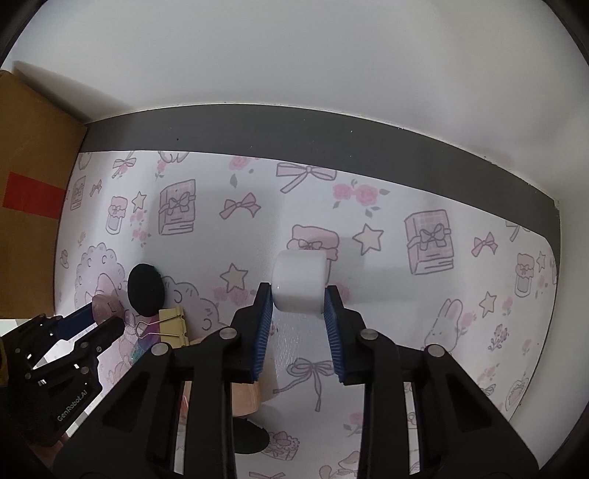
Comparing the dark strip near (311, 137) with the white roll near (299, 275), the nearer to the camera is the white roll.
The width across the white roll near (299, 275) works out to 2.7 cm.
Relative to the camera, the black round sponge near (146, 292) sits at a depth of 13.8 cm.
